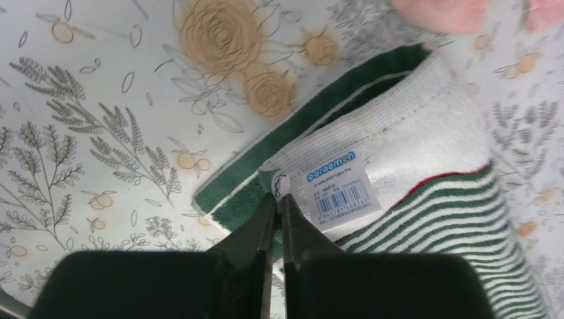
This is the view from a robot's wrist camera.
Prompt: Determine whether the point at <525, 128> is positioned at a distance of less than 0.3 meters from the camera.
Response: yes

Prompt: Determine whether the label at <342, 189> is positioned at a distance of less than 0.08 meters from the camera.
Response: no

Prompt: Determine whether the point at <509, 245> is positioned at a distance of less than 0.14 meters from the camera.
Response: no

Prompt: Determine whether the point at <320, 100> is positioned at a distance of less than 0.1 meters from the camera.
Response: no

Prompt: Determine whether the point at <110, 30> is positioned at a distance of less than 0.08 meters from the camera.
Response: no

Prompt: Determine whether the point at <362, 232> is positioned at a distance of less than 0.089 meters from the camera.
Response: no

